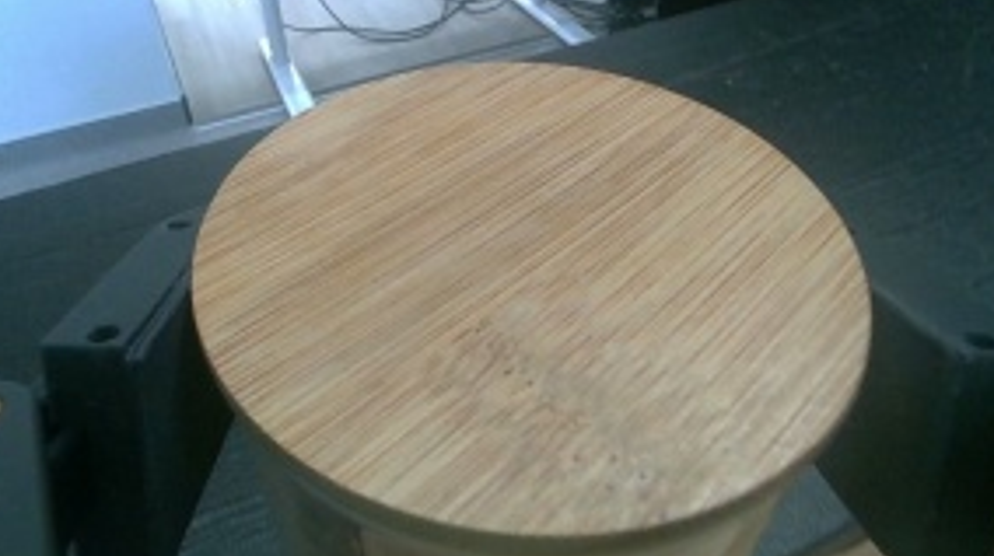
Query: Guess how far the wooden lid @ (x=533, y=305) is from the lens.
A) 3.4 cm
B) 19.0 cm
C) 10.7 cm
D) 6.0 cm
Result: D
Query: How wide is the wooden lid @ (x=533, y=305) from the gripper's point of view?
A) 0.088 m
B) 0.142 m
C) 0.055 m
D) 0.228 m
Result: C
